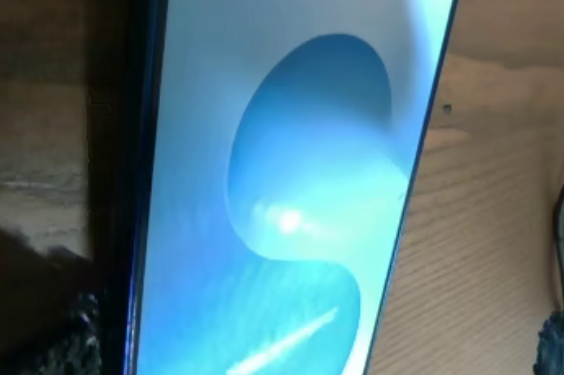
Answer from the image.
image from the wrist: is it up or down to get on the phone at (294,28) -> Up
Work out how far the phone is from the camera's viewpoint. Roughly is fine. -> 3 inches
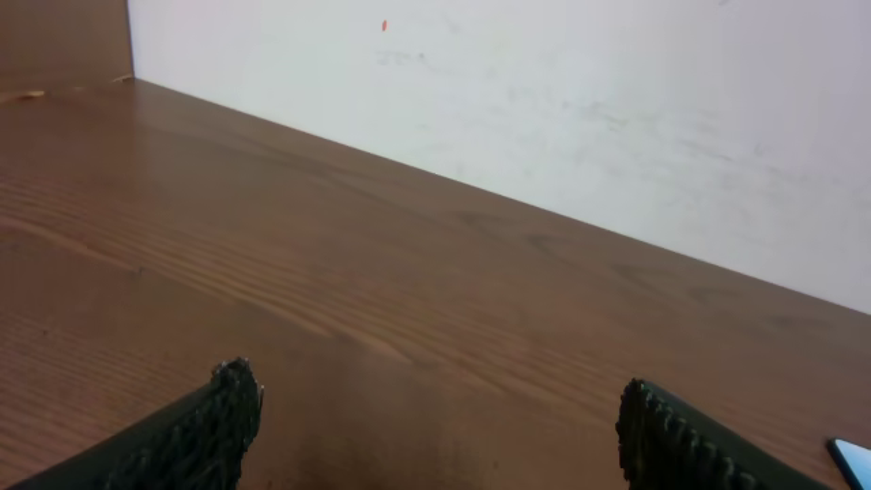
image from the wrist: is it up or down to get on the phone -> Down
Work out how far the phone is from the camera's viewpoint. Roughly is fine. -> 14 inches
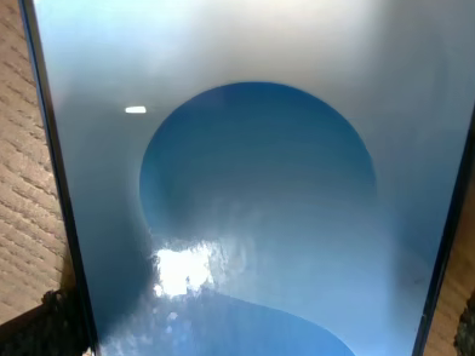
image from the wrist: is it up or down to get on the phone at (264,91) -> Up
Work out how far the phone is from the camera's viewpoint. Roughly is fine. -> 3 inches
